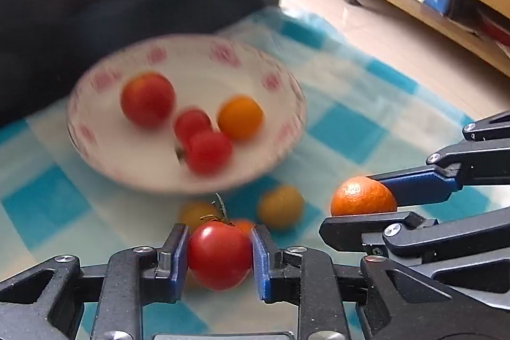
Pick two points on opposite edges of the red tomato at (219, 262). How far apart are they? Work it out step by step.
True span ≈ 2.9 cm
Edges: (218, 291), (222, 219)
Span in pixels = √((222 - 218)² + (291 - 219)²) = 72 px
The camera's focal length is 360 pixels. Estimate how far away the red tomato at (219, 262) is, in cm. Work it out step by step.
Distance from the camera = focal length · true span / span in pixels = 360 · 2.9 / 72 = 14.5 cm
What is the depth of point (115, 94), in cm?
29.7
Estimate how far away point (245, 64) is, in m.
0.32
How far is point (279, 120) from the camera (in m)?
0.28
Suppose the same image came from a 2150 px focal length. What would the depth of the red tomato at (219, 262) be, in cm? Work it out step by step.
Distance from the camera = focal length · true span / span in pixels = 2150 · 2.9 / 72 = 86.6 cm
